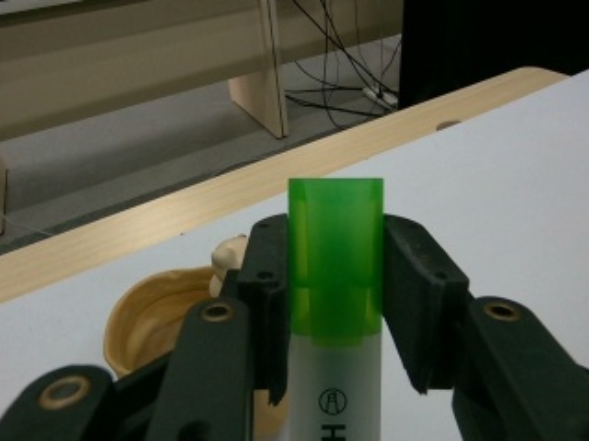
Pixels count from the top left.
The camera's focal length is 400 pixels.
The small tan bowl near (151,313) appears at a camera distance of 8.3 in.
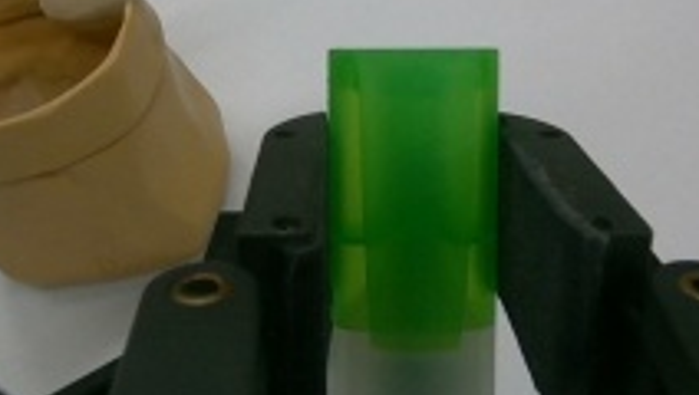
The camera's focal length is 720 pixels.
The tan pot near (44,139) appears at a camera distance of 6.5 in.
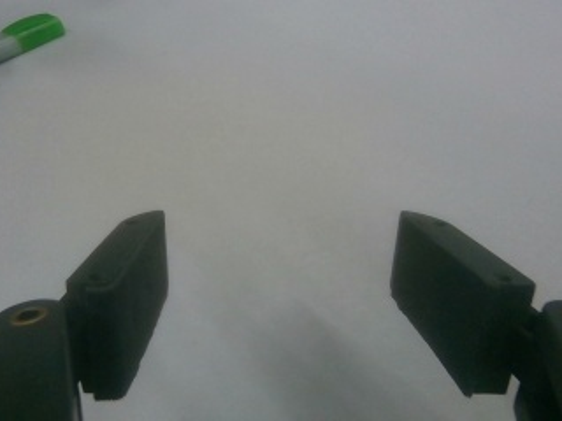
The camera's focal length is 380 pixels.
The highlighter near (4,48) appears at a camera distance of 10.3 in.
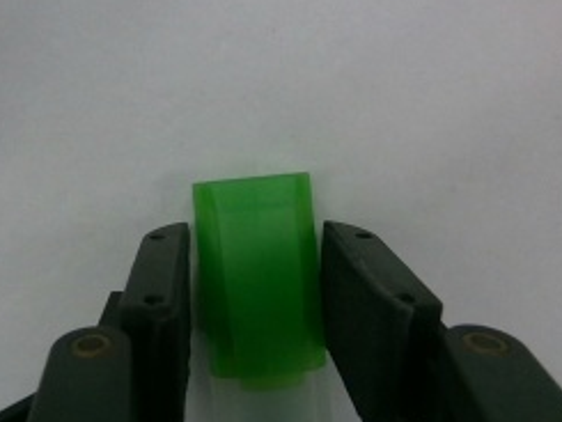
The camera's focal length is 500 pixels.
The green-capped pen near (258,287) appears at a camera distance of 3.6 in.
